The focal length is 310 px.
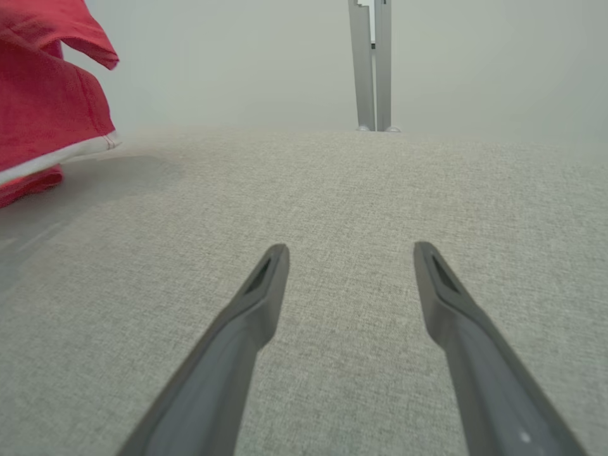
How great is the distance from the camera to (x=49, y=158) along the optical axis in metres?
0.300

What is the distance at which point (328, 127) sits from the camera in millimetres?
747

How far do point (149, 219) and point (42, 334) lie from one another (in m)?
0.106

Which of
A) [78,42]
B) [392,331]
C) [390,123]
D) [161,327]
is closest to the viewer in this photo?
[392,331]

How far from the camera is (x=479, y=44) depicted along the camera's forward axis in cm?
51.7

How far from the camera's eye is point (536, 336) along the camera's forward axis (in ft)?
0.444

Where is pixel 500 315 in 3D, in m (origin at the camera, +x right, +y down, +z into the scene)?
(0.098, 0.044, 0.147)

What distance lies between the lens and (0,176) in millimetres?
276

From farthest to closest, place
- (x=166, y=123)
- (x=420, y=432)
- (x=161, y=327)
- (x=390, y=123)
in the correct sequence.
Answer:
(x=166, y=123)
(x=390, y=123)
(x=161, y=327)
(x=420, y=432)

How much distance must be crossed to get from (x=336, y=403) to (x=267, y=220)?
0.142m

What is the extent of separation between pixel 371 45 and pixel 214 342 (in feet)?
2.194

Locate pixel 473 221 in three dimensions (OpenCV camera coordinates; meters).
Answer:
(0.114, -0.004, 0.201)

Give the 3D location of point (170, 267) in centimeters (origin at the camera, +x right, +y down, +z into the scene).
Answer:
(-8.9, 2.7, 22.2)

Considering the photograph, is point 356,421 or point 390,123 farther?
point 390,123

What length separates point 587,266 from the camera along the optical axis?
6.20 inches

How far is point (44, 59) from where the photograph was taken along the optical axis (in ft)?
0.953

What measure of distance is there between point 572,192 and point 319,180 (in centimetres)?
19.6

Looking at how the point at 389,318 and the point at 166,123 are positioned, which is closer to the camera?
the point at 389,318

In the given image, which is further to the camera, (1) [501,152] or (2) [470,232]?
(1) [501,152]

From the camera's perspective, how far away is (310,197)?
0.837ft

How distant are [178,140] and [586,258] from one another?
0.439 m

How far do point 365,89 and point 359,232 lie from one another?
54.1 centimetres

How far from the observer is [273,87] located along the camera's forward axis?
29.30 inches
